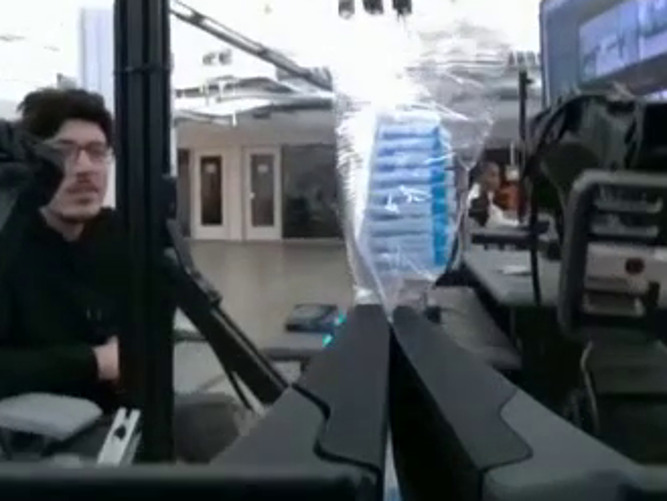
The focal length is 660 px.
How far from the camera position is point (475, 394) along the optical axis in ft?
0.24

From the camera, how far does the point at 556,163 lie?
563 millimetres

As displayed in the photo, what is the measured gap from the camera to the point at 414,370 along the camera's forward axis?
0.266ft

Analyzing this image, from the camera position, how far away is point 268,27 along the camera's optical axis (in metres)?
4.47

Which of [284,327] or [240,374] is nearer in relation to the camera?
[240,374]

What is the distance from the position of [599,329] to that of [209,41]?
14.901ft

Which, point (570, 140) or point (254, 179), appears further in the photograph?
point (254, 179)

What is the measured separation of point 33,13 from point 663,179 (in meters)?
5.06

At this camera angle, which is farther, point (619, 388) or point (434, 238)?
point (619, 388)

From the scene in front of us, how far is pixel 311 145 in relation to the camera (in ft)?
15.38

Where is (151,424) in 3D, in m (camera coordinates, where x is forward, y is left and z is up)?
(0.528, 0.146, -0.139)

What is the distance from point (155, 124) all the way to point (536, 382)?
581 mm

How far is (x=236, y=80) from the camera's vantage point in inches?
178.08

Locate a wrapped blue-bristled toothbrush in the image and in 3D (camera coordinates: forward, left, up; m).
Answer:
(406,199), at (0.128, -0.014, 0.010)

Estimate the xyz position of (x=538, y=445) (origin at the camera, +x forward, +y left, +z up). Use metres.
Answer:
(0.063, -0.019, -0.018)

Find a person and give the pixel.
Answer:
(69, 258)

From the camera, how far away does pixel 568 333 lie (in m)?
0.24

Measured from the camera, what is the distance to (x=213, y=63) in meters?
4.47

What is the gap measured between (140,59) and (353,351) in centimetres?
47.4
